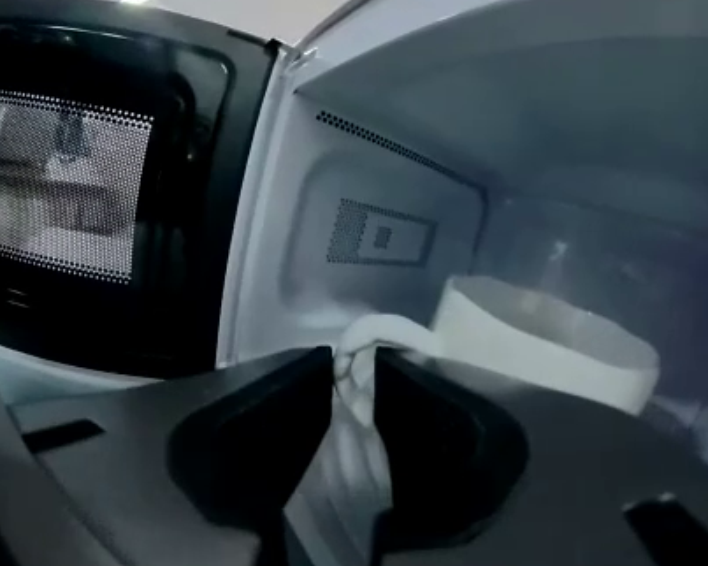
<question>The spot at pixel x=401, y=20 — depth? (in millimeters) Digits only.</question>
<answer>57</answer>
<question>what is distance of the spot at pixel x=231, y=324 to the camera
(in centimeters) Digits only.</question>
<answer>17.3</answer>
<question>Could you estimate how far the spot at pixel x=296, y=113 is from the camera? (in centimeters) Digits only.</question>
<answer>12.8</answer>
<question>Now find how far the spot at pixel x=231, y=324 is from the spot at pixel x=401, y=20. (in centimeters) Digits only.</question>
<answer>18.8</answer>
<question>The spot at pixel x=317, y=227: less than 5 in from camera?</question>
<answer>No.</answer>
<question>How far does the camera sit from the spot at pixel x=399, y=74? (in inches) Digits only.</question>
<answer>3.4</answer>
